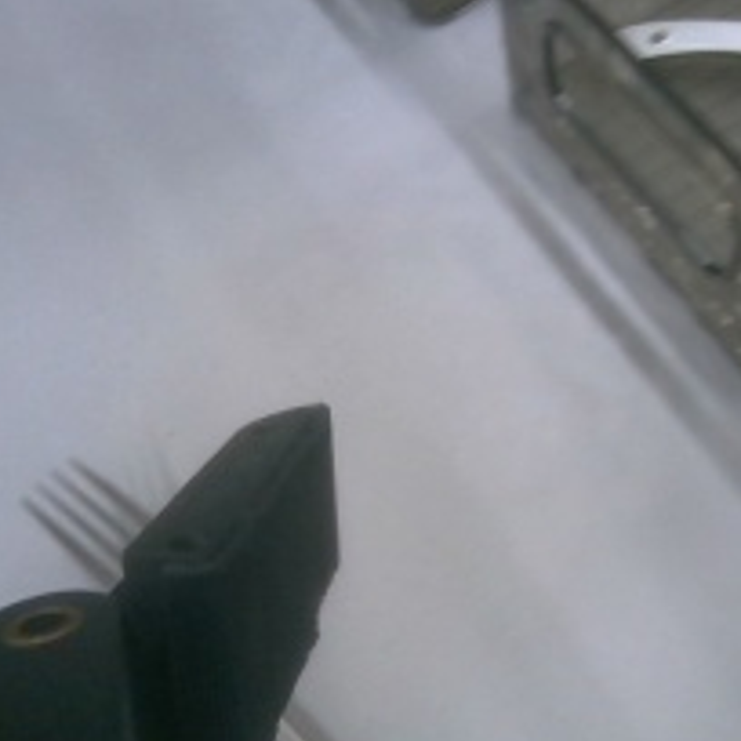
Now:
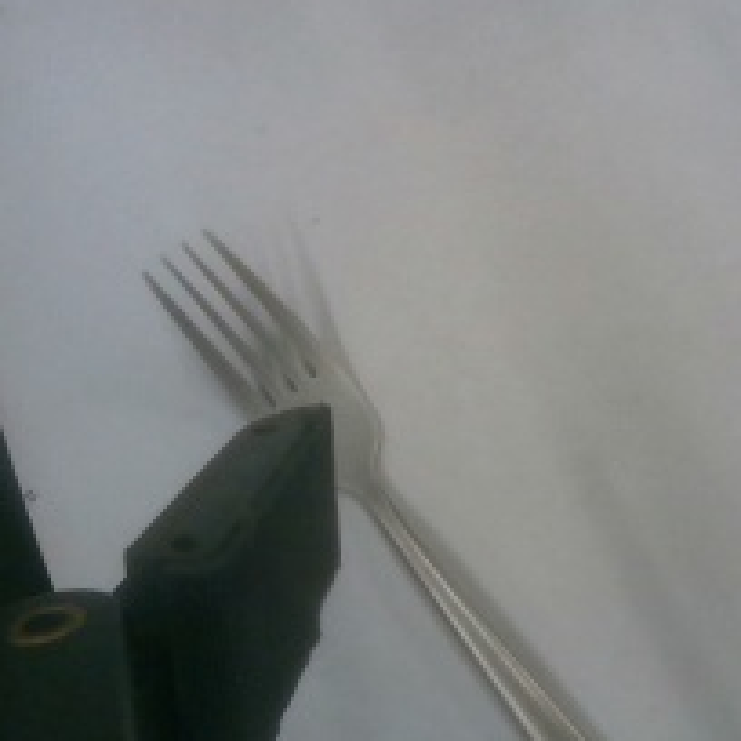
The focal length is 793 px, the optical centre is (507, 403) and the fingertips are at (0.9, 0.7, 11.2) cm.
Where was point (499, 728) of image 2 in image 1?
out of view
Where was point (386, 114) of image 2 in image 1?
[224, 342]
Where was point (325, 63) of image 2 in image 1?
[174, 306]
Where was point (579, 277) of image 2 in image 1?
[381, 456]
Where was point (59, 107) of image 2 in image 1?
out of view
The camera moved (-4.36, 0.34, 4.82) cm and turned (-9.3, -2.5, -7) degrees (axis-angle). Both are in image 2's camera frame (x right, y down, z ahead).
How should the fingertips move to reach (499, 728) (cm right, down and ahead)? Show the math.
In image 1: out of view, so can't triangulate
Estimated depth ≈ 16.6 cm
Right of the camera = (x - centre x) × depth / focal length = (499 - 507) × 16.6 / 793 = -0.2 cm
Down from the camera = (y - centre y) × depth / focal length = (728 - 403) × 16.6 / 793 = 6.8 cm
Offset = (right, down, depth) - fingertips = (-0.2, 6.8, 16.6) - (0.9, 0.7, 11.2) = (-1.1, 6.1, 5.4) cm
Between the fingers? no
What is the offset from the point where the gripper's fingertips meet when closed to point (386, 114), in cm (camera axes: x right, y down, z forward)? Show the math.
In image 1: (224, 342)
Lens distortion: small
Without the rotation = (224, 342) rotated by (9.3, 2.5, 7) degrees = (272, 179)
Disparity in x = 272 - 386 = -114 px
Pixels from centre = 272 - 507 = -235 px
Depth = (focal length × move right - pixels from centre × move ahead) / disparity = (793 × (-4.36) - (-235) × 4.82) / (-114) = (-3457.48 - (-1132.7)) / (-114) = -2324.78 / (-114) = 20.4 cm
Right of the camera = (x - centre x) × depth / focal length = (386 - 507) × 20.4 / 793 = -3.1 cm
Down from the camera = (y - centre y) × depth / focal length = (114 - 403) × 20.4 / 793 = -7.4 cm
Offset = (right, down, depth) - fingertips = (-3.1, -7.4, 20.4) - (0.9, 0.7, 11.2) = (-4.0, -8.1, 9.2) cm
Between the fingers? no
